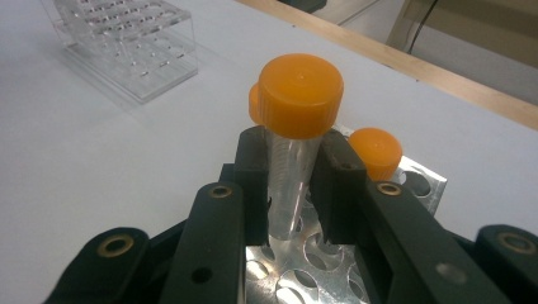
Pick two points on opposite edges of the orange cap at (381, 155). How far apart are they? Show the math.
True size ≈ 2.0 cm
Edge pixels: (365, 128), (392, 174)
Size in pixels = √((392 − 365)² + (174 − 128)²) = 53 px
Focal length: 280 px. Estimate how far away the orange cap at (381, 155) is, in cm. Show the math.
Depth = focal length × true size ÷ size in pixels = 280 × 2.0 ÷ 53 = 10.6 cm
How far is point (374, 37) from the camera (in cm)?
196.4
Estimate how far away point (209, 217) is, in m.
0.062
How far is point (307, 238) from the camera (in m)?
0.136
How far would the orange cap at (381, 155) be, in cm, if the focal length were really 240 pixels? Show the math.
Depth = focal length × true size ÷ size in pixels = 240 × 2.0 ÷ 53 = 9.1 cm
